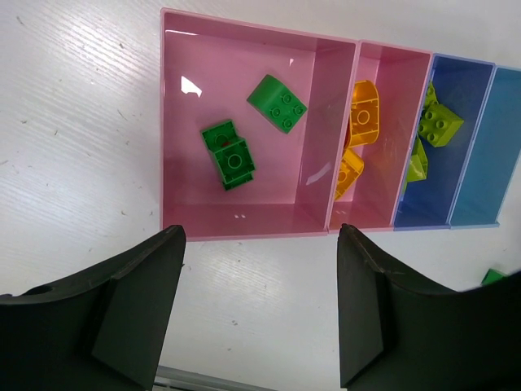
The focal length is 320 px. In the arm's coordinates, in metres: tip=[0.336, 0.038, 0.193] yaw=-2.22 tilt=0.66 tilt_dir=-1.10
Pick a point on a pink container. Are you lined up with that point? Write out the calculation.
Pink container: pixel (216, 59)
Going straight down, the gripper lands at: (197, 164)
Offset right in the picture: about 0.020 m
Offset up in the picture: about 0.096 m
Picture right, in the arm's axes = (cos(yaw), sin(yaw)) = (cos(-2.22), sin(-2.22)) = (-0.605, -0.797)
Picture up, in the arm's axes = (-sin(yaw), cos(yaw)) = (0.797, -0.605)
Move = offset right * picture right + offset up * picture up = 0.020 * (-0.605, -0.797) + 0.096 * (0.797, -0.605) = (0.064, -0.074) m
New position = tip + move = (0.336, 0.038) + (0.064, -0.074) = (0.400, -0.036) m
Length of the move = sqrt(0.064^2 + (-0.074)^2) = 0.098 m
Lined up (within 0.02 m)? 0.098 >= 0.02, so no
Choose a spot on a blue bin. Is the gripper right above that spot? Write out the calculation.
Blue bin: pixel (461, 81)
Going straight down, the gripper lands at: (197, 164)
Offset right in the picture: about 0.266 m
Offset up in the picture: about 0.081 m
Picture right, in the arm's axes = (cos(yaw), sin(yaw)) = (cos(-2.22), sin(-2.22)) = (-0.605, -0.797)
Picture up, in the arm's axes = (-sin(yaw), cos(yaw)) = (0.797, -0.605)
Move = offset right * picture right + offset up * picture up = 0.266 * (-0.605, -0.797) + 0.081 * (0.797, -0.605) = (-0.096, -0.261) m
New position = tip + move = (0.336, 0.038) + (-0.096, -0.261) = (0.240, -0.223) m
Length of the move = sqrt((-0.096)^2 + (-0.261)^2) = 0.278 m
Lined up (within 0.02 m)? 0.278 >= 0.02, so no
